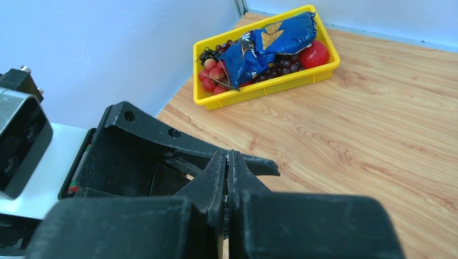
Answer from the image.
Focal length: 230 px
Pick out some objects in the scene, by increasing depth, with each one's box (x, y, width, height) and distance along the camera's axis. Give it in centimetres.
- blue snack bag: [253, 12, 64, 46]; 52.2 cm
- blue snack bag: [219, 32, 49, 57]; 55.5 cm
- yellow plastic basket: [193, 5, 147, 105]; 56.4 cm
- dark purple grape bunch: [254, 54, 50, 29]; 56.9 cm
- dark purple grape bunch: [199, 47, 21, 19]; 72.1 cm

